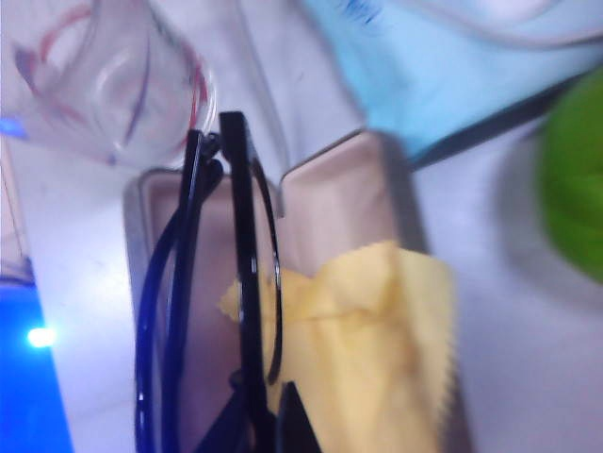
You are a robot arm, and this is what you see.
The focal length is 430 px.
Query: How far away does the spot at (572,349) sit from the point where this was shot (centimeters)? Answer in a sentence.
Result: From where the picture was taken, the spot at (572,349) is about 16.8 centimeters away.
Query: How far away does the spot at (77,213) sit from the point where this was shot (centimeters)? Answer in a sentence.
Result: From where the picture was taken, the spot at (77,213) is about 23.1 centimeters away.
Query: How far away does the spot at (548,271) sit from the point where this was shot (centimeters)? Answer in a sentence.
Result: From where the picture was taken, the spot at (548,271) is about 17.3 centimeters away.
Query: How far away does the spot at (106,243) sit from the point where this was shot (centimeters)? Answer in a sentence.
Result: From where the picture was taken, the spot at (106,243) is about 22.4 centimeters away.
